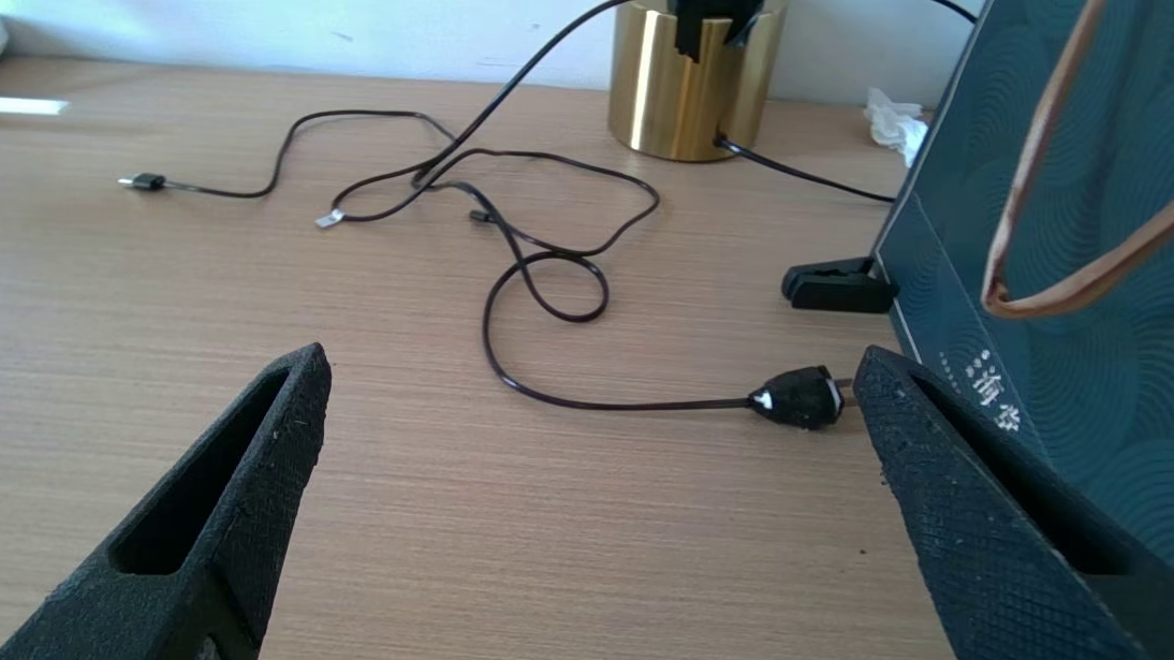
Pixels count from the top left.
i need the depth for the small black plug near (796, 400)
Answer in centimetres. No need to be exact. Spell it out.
thirty-five centimetres
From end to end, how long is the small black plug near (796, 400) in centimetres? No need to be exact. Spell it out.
four centimetres
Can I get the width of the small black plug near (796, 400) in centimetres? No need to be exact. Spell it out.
three centimetres
